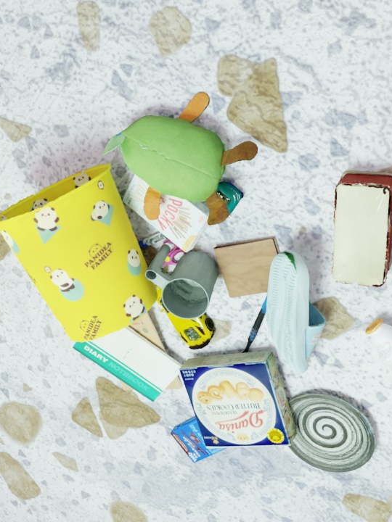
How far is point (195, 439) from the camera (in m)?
1.361
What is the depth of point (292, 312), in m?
1.083
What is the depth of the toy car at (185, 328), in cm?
126.2
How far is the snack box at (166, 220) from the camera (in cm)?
117.1
